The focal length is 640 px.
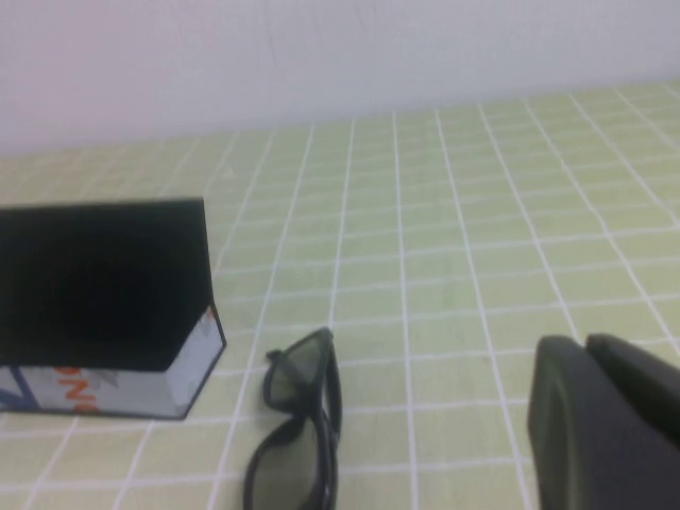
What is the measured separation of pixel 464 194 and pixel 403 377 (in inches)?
8.98

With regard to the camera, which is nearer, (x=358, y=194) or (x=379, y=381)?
(x=379, y=381)

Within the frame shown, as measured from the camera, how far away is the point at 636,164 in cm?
53.6

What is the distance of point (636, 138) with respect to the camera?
57.9 cm

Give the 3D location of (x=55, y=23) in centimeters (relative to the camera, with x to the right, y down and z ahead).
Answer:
(-31.4, -27.3, 72.4)

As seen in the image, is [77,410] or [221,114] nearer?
[77,410]

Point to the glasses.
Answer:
(298,425)

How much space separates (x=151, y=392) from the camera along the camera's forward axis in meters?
0.36

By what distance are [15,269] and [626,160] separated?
1.554ft

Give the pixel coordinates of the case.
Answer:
[101, 287]

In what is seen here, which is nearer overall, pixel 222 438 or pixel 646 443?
pixel 646 443

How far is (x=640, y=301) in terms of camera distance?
0.38 metres

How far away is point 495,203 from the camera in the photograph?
0.52 meters

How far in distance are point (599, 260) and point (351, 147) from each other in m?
0.32

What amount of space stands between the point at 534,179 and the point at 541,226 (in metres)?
0.09

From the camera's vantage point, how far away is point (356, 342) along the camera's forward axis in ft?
1.29

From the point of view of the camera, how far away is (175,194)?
2.117 ft

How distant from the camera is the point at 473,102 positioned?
74.5cm

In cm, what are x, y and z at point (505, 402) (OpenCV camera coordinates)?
(8.6, 6.9, 33.4)
